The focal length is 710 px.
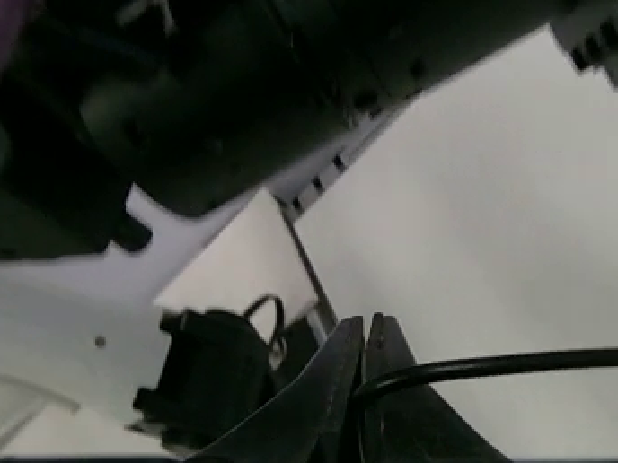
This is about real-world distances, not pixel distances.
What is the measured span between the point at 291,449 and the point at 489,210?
43.7 centimetres

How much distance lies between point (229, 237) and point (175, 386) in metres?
0.332

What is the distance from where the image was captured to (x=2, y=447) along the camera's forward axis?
84.9 centimetres

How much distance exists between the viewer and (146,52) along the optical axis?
0.476 feet

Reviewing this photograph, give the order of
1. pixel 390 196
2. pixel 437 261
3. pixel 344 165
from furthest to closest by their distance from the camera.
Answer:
pixel 344 165 → pixel 390 196 → pixel 437 261

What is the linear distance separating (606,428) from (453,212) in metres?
0.209

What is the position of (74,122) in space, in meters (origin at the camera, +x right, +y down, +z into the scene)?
(-0.051, -0.024, 0.163)

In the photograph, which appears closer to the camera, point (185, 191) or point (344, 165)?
point (185, 191)

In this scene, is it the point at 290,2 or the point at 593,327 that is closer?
the point at 290,2

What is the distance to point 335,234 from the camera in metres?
0.613

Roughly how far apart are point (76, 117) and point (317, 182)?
1.752 ft

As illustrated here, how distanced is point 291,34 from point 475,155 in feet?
1.353

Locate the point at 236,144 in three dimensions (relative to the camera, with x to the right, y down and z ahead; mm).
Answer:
(-15, -19, 159)

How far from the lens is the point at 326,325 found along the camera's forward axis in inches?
22.26

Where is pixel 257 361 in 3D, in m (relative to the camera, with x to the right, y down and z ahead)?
(-0.030, 0.079, 0.436)

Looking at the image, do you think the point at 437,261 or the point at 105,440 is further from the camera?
the point at 105,440

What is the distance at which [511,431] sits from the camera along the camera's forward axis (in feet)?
1.314

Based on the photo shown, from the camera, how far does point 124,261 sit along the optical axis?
749 millimetres

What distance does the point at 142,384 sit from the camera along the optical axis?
398 millimetres

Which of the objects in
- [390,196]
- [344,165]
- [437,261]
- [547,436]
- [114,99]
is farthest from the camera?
[344,165]

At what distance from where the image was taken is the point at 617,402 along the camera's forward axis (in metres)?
0.362

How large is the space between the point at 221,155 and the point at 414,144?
452 mm

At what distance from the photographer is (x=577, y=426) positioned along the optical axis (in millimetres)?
372
